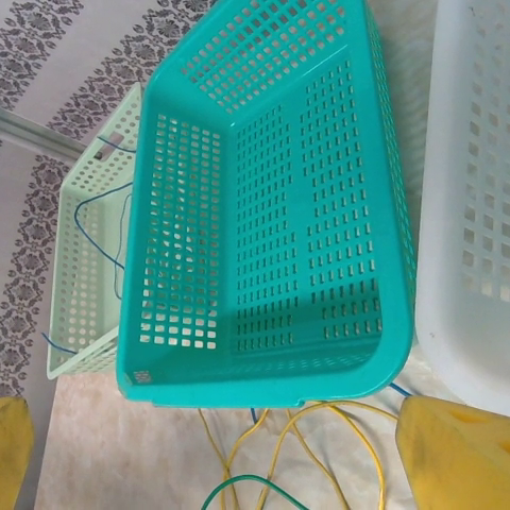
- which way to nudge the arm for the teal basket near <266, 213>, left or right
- My answer: right.
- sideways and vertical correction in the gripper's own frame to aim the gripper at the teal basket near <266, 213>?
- You'd move 2.1 in to the right and 2.7 in down.
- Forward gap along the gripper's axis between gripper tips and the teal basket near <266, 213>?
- 12.9 in along the approach axis.
